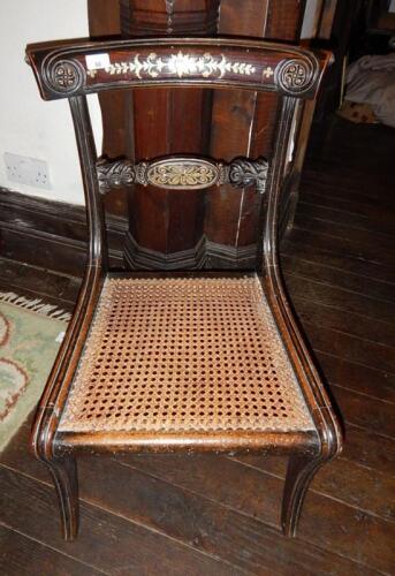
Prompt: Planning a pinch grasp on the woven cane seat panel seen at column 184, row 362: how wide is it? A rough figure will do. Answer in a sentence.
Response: In reality, the woven cane seat panel seen at column 184, row 362 is 0.3 metres wide.

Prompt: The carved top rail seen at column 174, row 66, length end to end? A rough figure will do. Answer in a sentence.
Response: Tip to tip, the carved top rail seen at column 174, row 66 measures about 0.5 metres.

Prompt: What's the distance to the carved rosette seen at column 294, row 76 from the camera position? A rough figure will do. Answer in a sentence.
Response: The z-distance from the camera to the carved rosette seen at column 294, row 76 is 1.2 metres.

